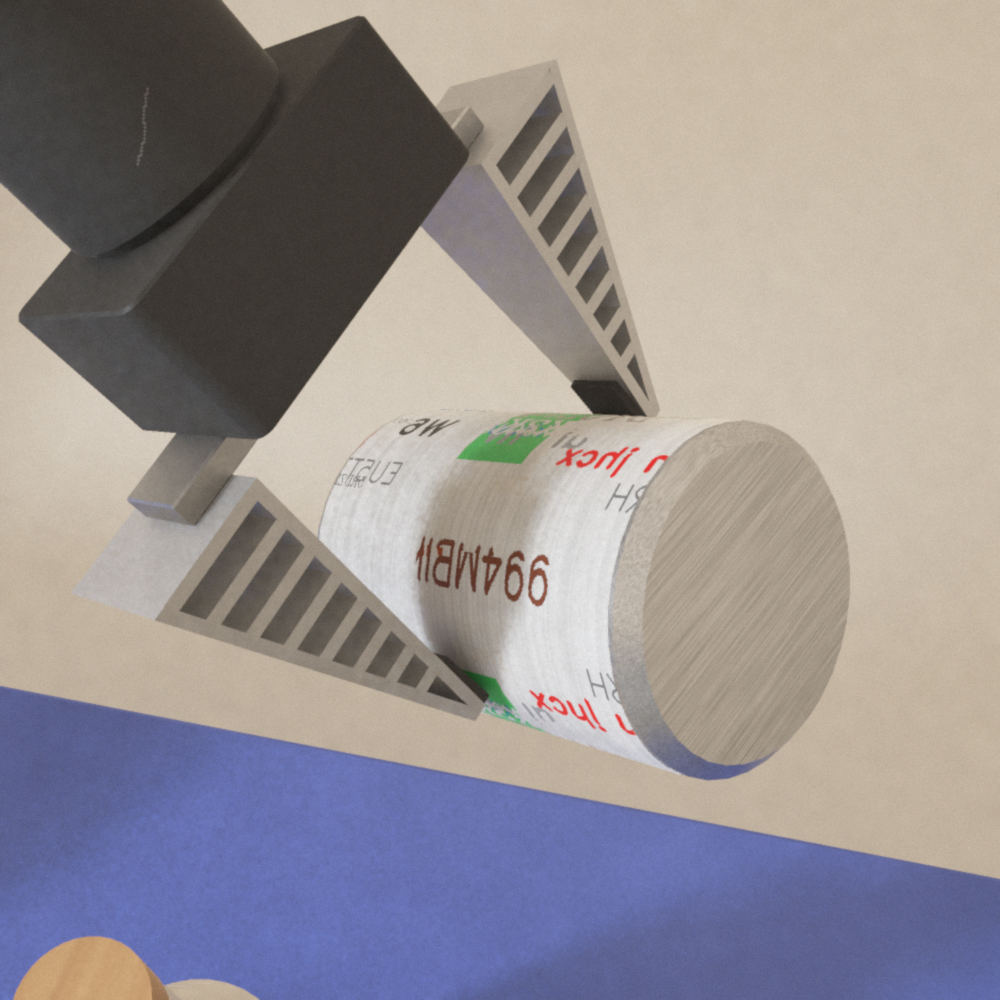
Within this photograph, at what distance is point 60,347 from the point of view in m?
0.24

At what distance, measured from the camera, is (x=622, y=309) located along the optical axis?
0.982ft

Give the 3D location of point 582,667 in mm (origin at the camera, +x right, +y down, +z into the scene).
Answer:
(16, 32, 256)

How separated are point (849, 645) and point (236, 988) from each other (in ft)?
4.29

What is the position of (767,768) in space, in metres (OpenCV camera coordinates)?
(0.303, 0.304, 1.493)

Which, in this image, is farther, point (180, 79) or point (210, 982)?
point (210, 982)

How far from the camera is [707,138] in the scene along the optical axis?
209.4 cm

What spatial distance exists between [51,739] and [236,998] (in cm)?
24.5

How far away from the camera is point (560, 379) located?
1826 millimetres

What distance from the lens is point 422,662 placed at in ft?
0.89

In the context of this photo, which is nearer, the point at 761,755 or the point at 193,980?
the point at 761,755

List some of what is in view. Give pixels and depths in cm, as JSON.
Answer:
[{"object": "can", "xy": [608, 573], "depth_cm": 24.8}]

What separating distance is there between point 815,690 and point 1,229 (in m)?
2.00

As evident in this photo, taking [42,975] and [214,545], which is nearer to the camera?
[214,545]

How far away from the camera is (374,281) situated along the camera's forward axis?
23.8 centimetres

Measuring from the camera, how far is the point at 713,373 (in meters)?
1.82

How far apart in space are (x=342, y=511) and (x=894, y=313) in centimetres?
168.5

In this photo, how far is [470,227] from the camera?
283 millimetres
